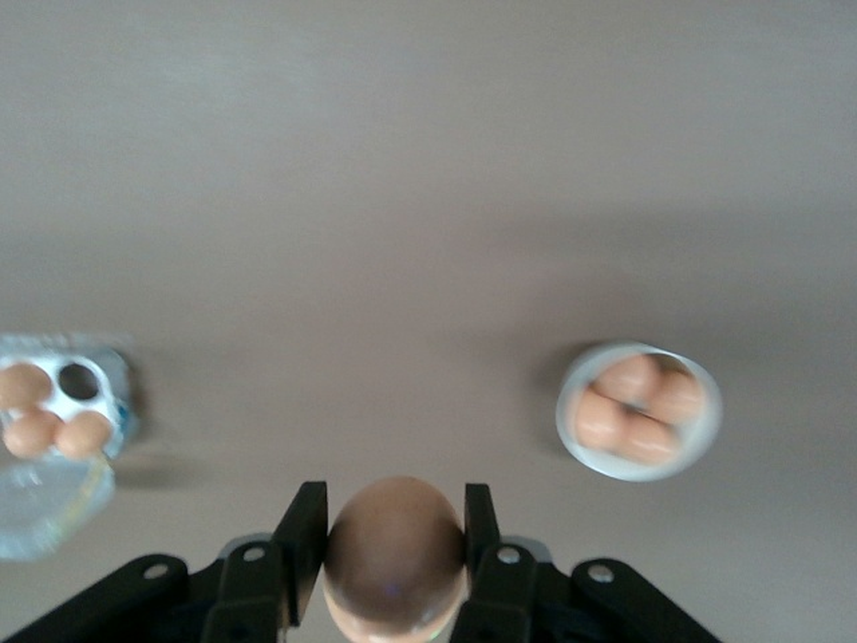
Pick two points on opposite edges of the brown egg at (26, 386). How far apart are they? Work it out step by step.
Real size ≈ 3.8 cm
Edge pixels: (26, 363), (26, 407)
Size in pixels = 407 − 363 = 44 px
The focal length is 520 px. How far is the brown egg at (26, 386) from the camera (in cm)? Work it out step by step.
Distance from the camera = focal length × real size ÷ size in pixels = 520 × 3.8 ÷ 44 = 44.9 cm
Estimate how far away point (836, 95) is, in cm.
37.6
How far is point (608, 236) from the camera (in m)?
0.417
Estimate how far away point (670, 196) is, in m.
0.404
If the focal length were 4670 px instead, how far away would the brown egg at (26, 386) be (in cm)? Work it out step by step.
Distance from the camera = focal length × real size ÷ size in pixels = 4670 × 3.8 ÷ 44 = 403.3 cm
